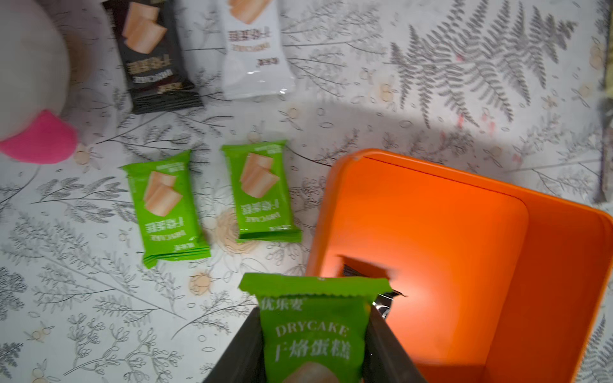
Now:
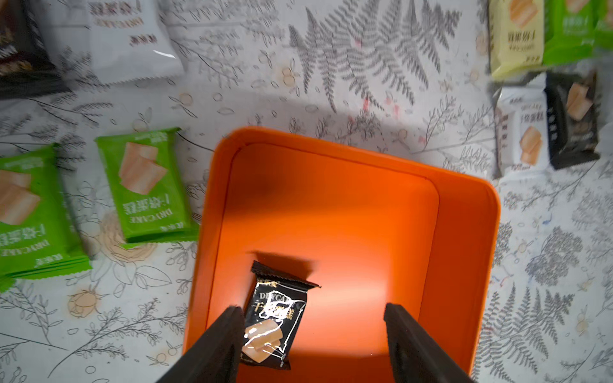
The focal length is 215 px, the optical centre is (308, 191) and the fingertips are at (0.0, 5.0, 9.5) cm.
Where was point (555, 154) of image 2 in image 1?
out of view
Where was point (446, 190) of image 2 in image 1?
[542, 213]
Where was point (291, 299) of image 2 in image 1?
[378, 304]
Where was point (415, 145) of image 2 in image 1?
[508, 163]
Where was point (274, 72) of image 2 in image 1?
[373, 89]
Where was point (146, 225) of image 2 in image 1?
[258, 225]
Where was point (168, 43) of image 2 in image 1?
[287, 64]
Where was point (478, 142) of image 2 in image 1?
[580, 163]
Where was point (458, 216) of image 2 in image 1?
[555, 242]
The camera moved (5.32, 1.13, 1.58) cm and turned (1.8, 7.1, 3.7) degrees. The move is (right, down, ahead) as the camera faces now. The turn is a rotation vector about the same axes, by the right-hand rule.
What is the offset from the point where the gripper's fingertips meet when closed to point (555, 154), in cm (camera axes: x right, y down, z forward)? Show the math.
Match in image 1: out of view, so can't triangulate
Depth ≈ 20.1 cm
Right of the camera ≈ 23.1 cm
Down from the camera ≈ -3.3 cm
From the fingertips = (right, down, depth) − fingertips = (23.1, -3.3, 20.1) − (0.0, 5.0, 9.5) = (23.1, -8.3, 10.6) cm
Is that point where the fingertips would close? no
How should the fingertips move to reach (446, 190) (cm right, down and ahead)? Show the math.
Match in image 1: (542, 213)
Lens distortion: small
Without the rotation = (542, 213) rotated by (-1.8, -7.1, -3.7) degrees = (492, 204)
Parallax in x = 492 − 446 = 46 px
Pixels from centre = 492 − 308 = 184 px
Depth = (focal length × move right − pixels from centre × move ahead) ÷ parallax = (215 × 5.32 − 184 × 1.58) ÷ 46 = (1143.8 − 290.72) ÷ 46 = 853.08 ÷ 46 = 18.5 cm
Right of the camera = (x − centre x) × depth ÷ focal length = (446 − 308) × 18.5 ÷ 215 = 11.9 cm
Down from the camera = (y − centre y) × depth ÷ focal length = (190 − 191) × 18.5 ÷ 215 = -0.1 cm
From the fingertips = (right, down, depth) − fingertips = (11.9, -0.1, 18.5) − (0.0, 5.0, 9.5) = (11.9, -5.1, 9.0) cm
Is that point where the fingertips would close? no
